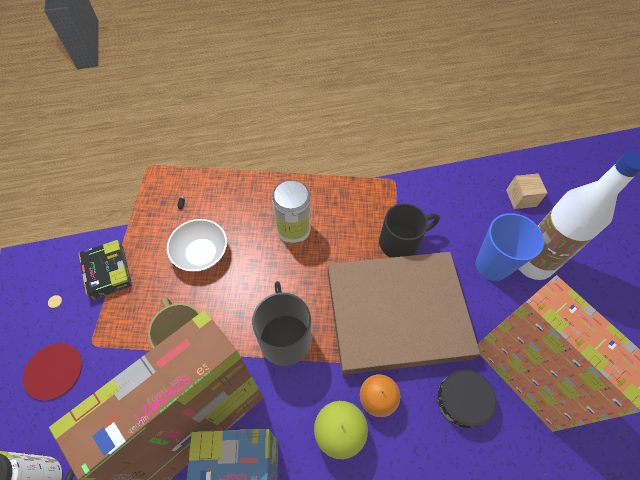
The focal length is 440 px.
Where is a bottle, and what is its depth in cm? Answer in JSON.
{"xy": [580, 217], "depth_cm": 66.0}
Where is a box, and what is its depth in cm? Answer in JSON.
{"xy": [565, 359], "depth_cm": 56.9}
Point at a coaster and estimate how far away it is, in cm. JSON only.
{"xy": [52, 371], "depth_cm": 72.8}
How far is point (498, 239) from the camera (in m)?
0.817
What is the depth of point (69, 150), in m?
1.758
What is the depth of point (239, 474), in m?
0.518
